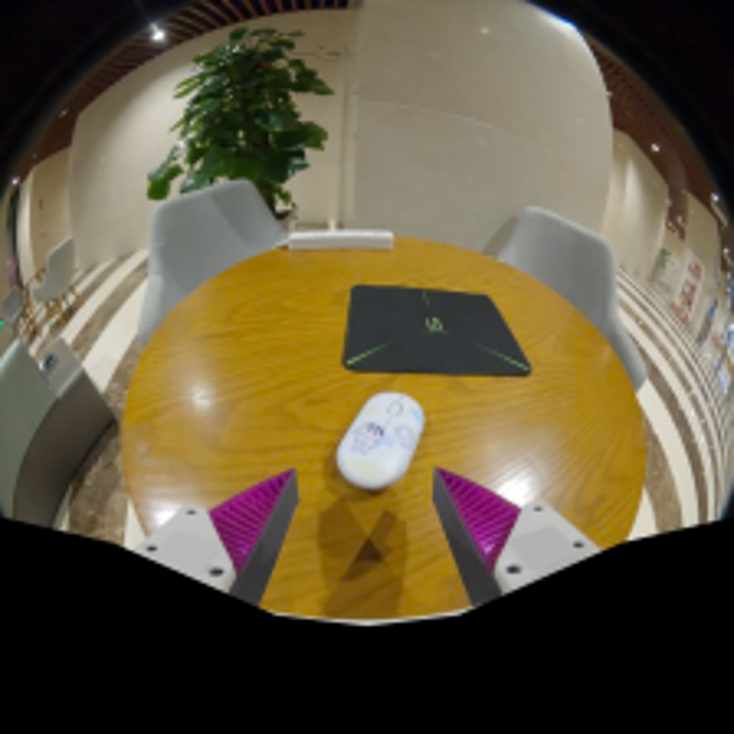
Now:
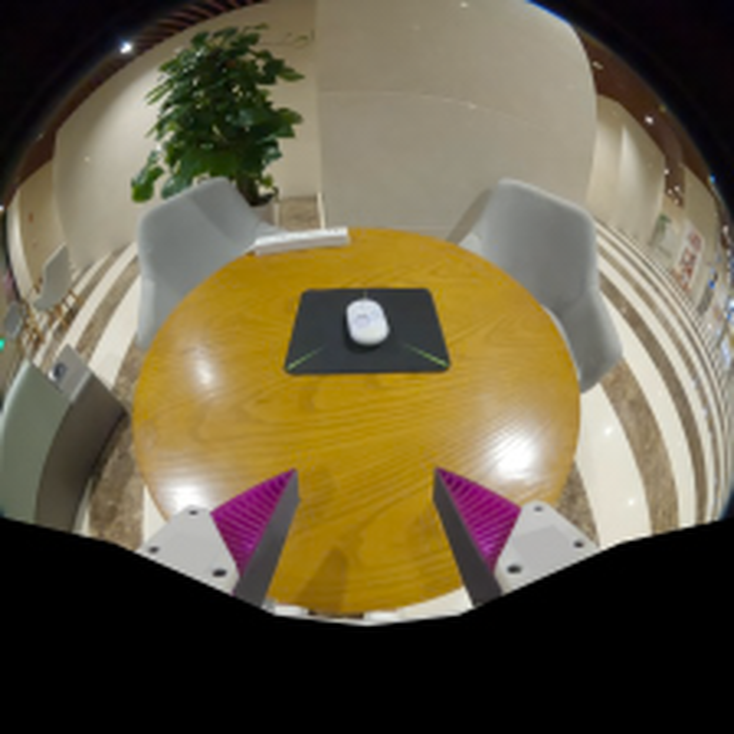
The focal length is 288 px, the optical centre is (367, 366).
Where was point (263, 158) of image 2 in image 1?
[289, 168]
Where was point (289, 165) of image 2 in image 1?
[306, 187]
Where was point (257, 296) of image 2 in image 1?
[295, 286]
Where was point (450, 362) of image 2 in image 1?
[530, 365]
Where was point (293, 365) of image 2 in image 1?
[352, 361]
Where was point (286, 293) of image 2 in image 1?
[332, 286]
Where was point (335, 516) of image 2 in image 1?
[434, 553]
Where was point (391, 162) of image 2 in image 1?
[424, 179]
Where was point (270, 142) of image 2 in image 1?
[297, 152]
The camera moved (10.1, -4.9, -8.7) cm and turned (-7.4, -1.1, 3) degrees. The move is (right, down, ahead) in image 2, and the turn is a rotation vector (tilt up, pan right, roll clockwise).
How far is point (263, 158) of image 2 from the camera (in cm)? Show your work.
Same point in image 1: (289, 168)
Lens distortion: too large to triangulate
Depth by eye ≈ 107.6 cm
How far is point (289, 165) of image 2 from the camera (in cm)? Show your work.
Same point in image 1: (306, 187)
Lens distortion: too large to triangulate
Depth by eye ≈ 299.1 cm
